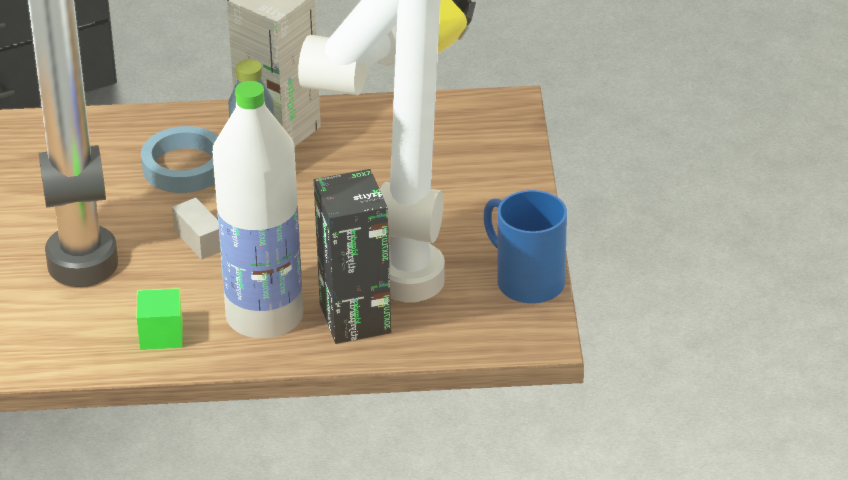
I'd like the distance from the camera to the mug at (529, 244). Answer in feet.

9.9

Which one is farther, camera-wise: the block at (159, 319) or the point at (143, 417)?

point at (143, 417)

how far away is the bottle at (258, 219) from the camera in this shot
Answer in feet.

9.6

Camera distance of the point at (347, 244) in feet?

9.6

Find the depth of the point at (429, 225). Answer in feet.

9.8

